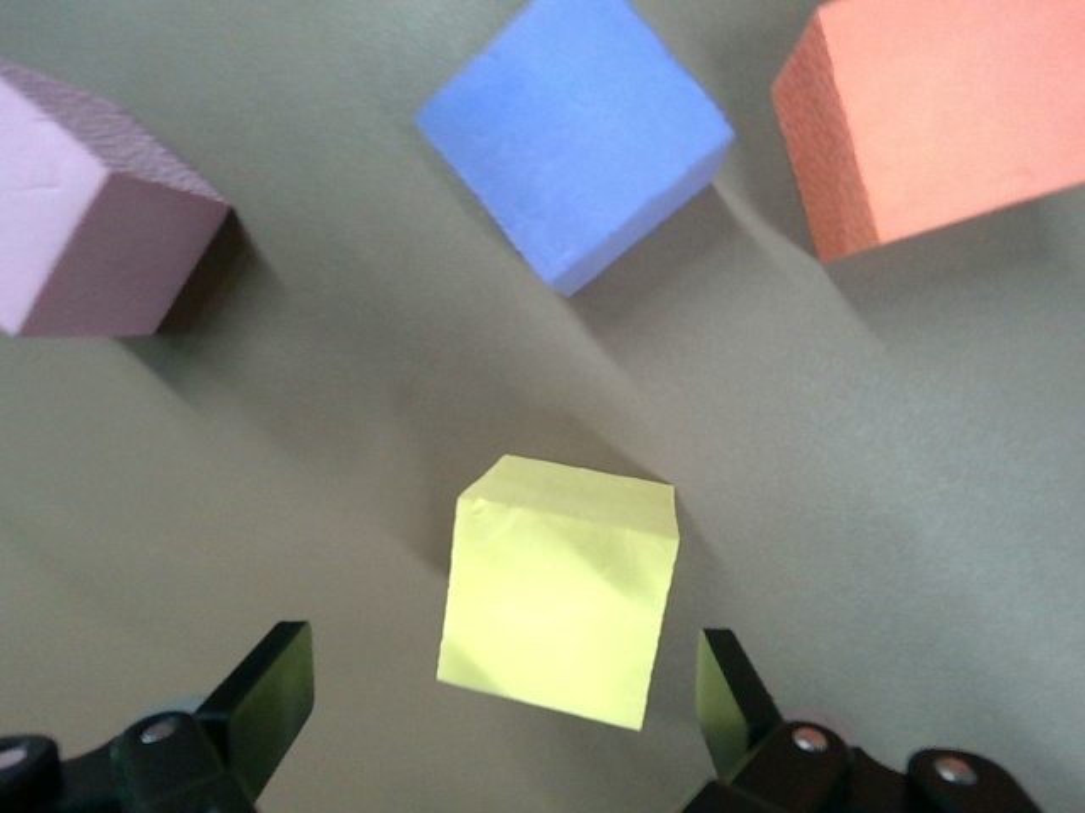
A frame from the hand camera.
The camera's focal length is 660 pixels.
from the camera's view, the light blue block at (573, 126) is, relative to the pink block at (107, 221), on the right.
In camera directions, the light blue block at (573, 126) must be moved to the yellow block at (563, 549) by 0.2 cm left, 11.3 cm down and 1.6 cm forward.
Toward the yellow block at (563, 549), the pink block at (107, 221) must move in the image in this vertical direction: down.
